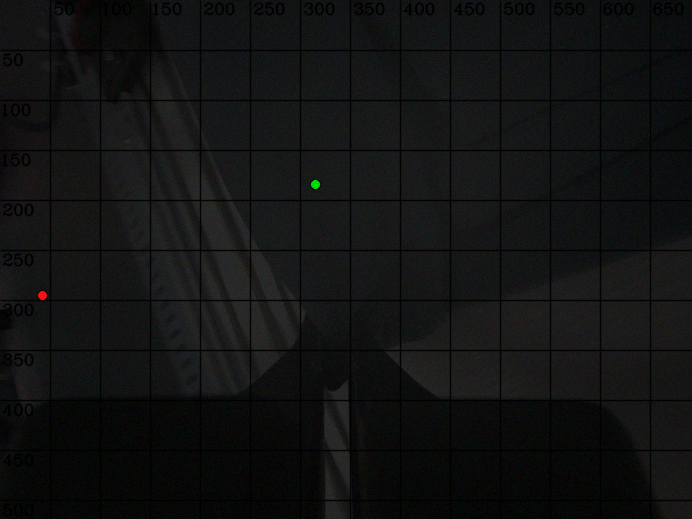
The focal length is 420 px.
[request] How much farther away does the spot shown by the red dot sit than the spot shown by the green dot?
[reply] 13.8in.
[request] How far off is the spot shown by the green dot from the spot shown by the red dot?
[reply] 19.1in.
